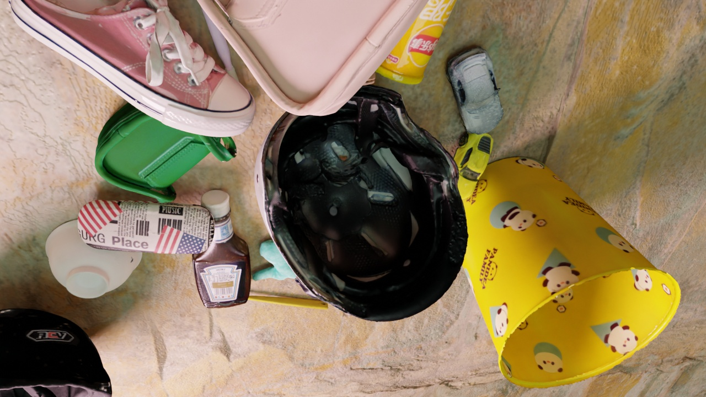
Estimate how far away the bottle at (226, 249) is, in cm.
71.1
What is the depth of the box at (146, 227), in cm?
63.2
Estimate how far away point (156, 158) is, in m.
0.541
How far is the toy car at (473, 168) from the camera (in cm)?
70.3
